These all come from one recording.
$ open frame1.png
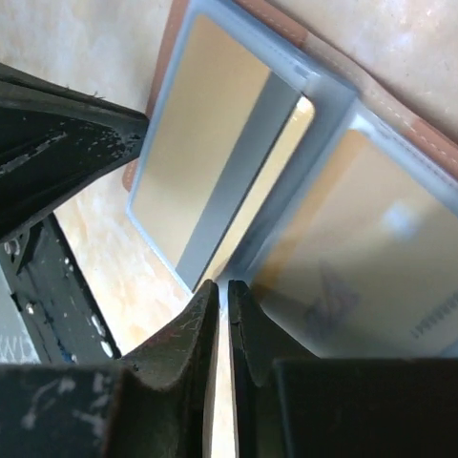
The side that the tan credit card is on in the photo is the right.
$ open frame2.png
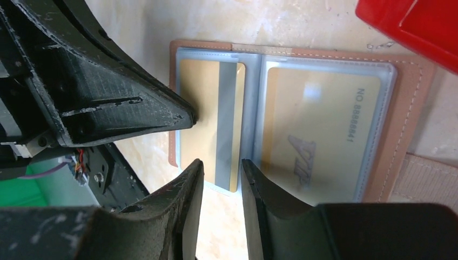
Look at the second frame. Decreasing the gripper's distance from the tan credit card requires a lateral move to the right.
